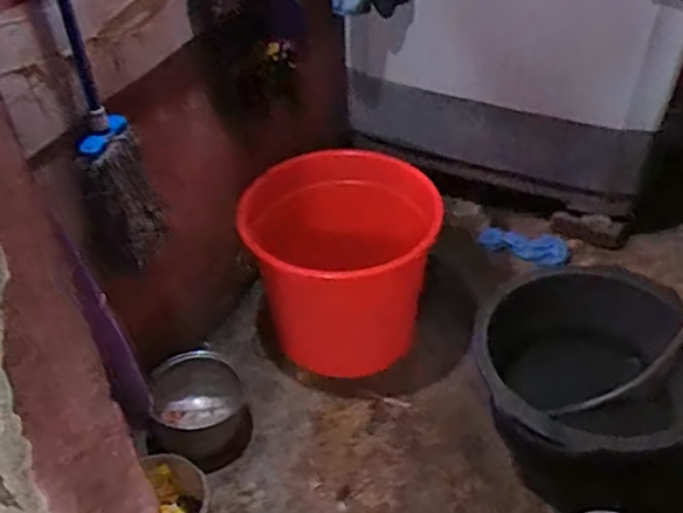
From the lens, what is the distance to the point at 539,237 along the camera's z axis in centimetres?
247.6

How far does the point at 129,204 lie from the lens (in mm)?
1455

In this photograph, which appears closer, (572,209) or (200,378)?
(200,378)

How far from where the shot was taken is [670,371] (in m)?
1.799

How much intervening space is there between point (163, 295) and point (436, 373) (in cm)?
77.7

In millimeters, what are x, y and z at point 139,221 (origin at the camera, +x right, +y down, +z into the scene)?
(-422, -72, 1507)

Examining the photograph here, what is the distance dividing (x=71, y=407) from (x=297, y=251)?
3.649ft

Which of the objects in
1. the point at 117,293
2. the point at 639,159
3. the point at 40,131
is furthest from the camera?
the point at 639,159

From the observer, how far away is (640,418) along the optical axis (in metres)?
1.807

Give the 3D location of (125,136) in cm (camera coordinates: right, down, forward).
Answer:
(-38.6, -21.5, 128.9)

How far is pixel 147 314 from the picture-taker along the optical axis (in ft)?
6.231

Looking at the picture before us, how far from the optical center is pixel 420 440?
71.46 inches

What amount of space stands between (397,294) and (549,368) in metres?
0.459

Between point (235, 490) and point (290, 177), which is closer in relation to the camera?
point (235, 490)

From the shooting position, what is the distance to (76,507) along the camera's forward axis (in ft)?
2.821

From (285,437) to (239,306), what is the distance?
1.266 ft

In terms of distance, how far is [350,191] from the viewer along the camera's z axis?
1.886 m

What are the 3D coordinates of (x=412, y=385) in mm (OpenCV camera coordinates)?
(195, 355, 1980)

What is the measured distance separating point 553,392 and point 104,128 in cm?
131.5

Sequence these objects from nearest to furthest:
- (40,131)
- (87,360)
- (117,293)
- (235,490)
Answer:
(87,360) < (40,131) < (235,490) < (117,293)

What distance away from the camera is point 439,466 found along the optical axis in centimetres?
176.0

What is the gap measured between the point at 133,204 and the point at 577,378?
1.221 metres

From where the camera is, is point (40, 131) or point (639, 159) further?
point (639, 159)
